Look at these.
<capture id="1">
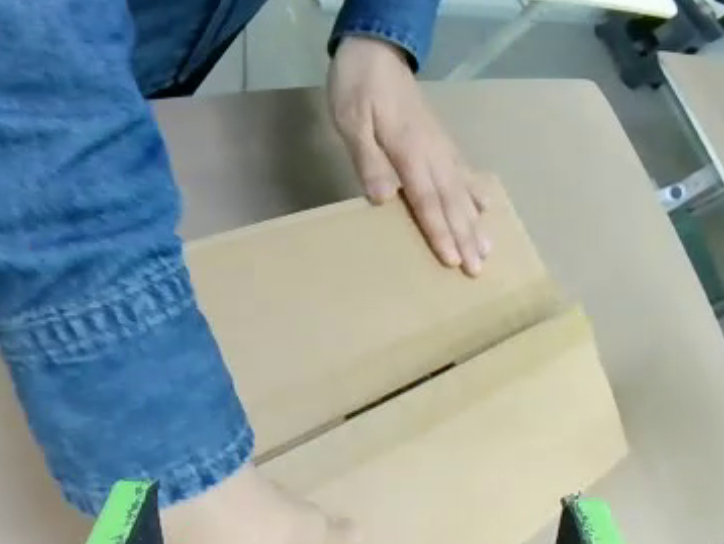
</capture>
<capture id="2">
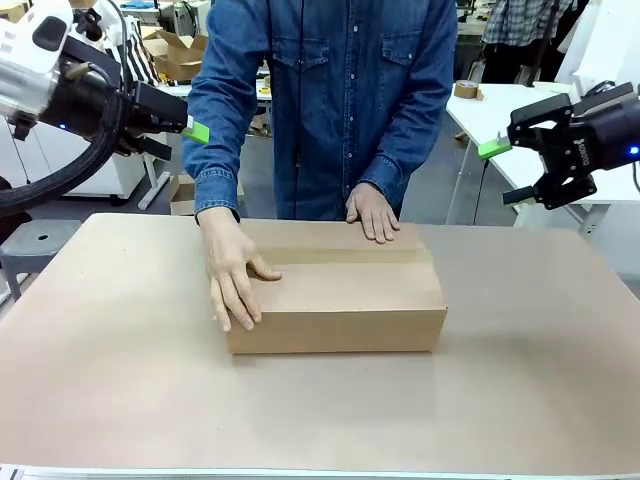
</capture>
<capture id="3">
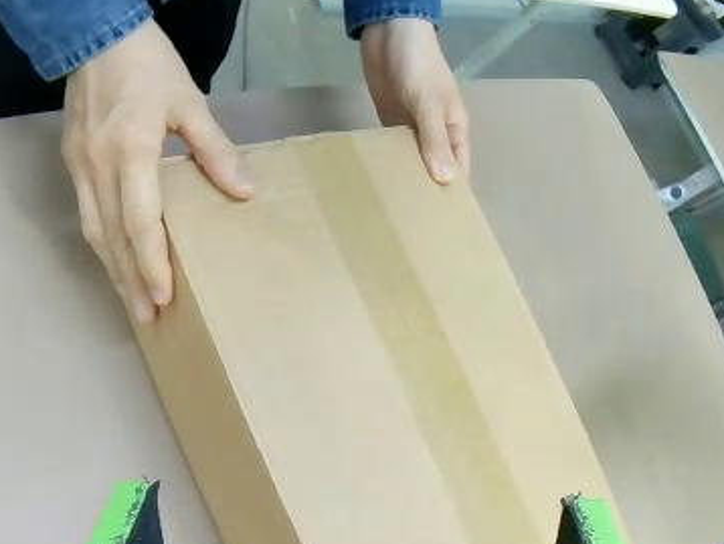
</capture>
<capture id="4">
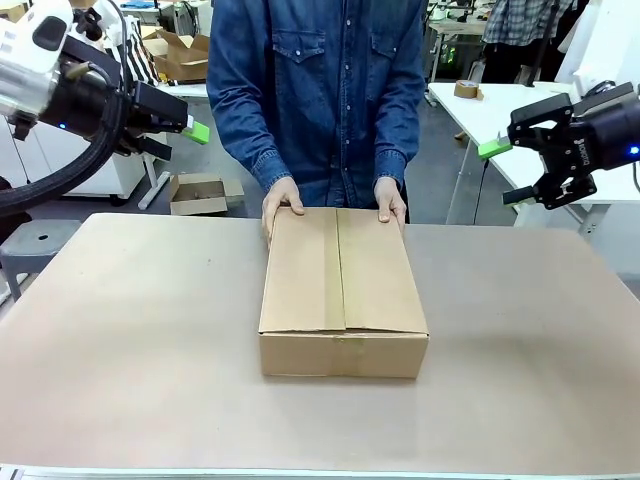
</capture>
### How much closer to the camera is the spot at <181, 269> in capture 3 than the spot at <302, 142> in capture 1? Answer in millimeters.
226 millimetres

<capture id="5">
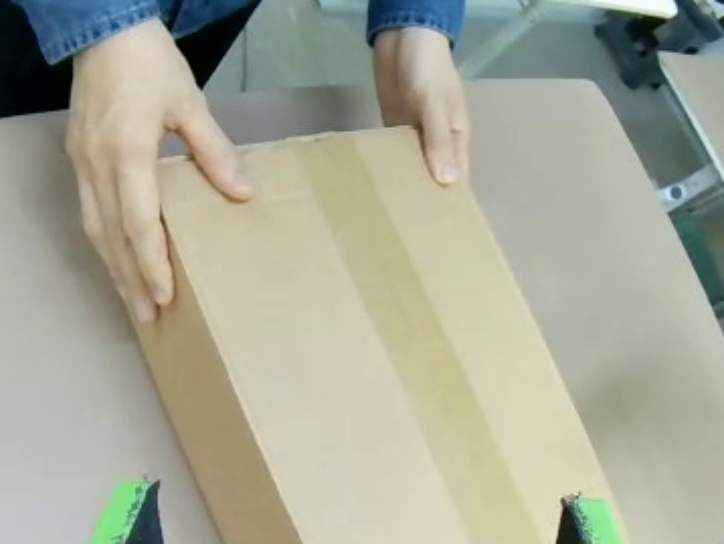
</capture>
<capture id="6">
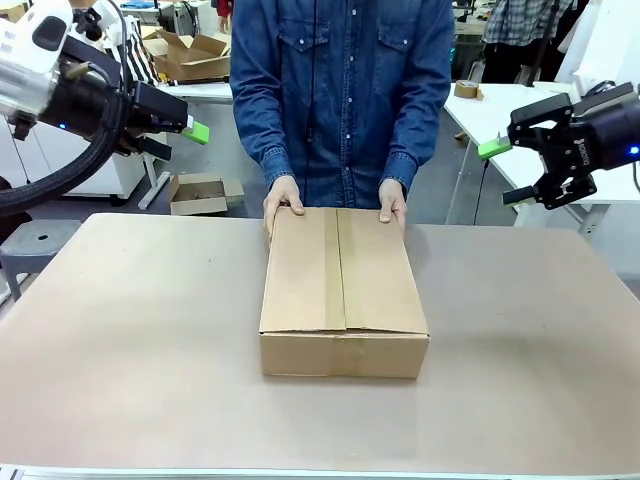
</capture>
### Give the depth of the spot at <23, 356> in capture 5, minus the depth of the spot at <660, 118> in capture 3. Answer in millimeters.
-2483 millimetres

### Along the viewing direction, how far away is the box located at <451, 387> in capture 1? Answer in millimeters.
455 millimetres

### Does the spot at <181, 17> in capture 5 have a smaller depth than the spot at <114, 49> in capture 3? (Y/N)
N

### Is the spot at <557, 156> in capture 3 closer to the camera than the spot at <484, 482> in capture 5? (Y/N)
N

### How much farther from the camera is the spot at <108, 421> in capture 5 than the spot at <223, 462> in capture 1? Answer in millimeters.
147 millimetres

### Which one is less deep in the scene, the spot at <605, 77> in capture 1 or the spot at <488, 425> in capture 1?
the spot at <488, 425> in capture 1

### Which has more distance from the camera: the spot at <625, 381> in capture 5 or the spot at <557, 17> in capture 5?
the spot at <557, 17> in capture 5

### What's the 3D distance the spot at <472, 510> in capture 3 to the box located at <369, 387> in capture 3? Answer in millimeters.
100 millimetres

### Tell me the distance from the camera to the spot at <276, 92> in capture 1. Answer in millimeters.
630 millimetres

